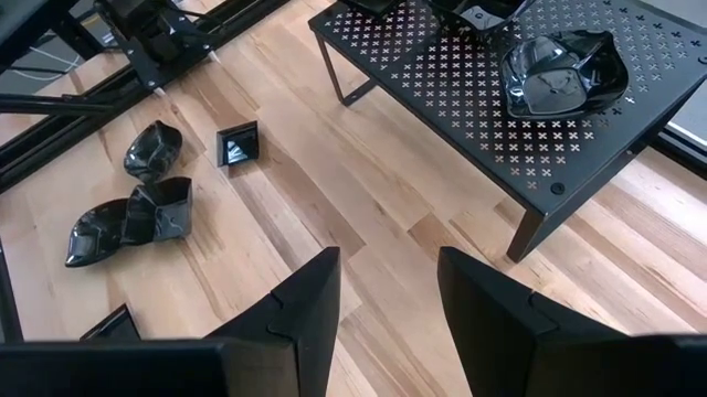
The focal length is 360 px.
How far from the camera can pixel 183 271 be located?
0.45 meters

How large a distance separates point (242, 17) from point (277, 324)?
68.5 cm

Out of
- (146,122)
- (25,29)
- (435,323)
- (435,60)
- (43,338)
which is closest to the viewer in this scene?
(435,60)

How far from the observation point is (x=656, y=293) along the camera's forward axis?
34.2cm

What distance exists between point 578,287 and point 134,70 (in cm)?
72.3

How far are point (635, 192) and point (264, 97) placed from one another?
1.634 ft

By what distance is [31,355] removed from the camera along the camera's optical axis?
1.35 inches

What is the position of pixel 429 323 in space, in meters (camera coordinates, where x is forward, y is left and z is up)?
(0.369, -0.071, -0.129)

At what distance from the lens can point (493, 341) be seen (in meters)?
0.07

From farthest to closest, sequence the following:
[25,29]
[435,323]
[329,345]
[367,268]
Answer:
[25,29], [367,268], [435,323], [329,345]

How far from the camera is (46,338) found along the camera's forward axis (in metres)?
0.44

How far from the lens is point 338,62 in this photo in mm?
551

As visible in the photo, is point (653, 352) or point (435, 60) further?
point (435, 60)

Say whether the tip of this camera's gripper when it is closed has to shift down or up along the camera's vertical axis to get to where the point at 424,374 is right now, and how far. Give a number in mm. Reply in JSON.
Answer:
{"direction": "down", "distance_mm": 154}

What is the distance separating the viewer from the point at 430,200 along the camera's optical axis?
427 mm

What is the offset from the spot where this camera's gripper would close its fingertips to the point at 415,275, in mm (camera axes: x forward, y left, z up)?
(283, -50, -65)

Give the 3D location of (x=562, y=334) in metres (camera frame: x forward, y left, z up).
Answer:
(0.057, -0.032, -0.022)

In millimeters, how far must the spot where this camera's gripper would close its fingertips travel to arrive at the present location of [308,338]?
48

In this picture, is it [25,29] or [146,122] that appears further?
[25,29]

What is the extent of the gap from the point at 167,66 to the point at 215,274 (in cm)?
37.5

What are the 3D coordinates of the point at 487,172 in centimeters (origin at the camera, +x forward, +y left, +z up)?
(28.7, -10.2, 2.1)

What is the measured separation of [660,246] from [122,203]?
25.18 inches

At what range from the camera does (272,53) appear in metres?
0.59

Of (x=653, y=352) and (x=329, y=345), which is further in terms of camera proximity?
(x=329, y=345)

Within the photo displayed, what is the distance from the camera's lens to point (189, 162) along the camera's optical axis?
0.52 meters

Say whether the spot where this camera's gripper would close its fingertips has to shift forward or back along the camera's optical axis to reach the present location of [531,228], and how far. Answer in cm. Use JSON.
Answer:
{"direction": "forward", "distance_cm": 18.3}

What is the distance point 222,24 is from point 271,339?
2.262ft
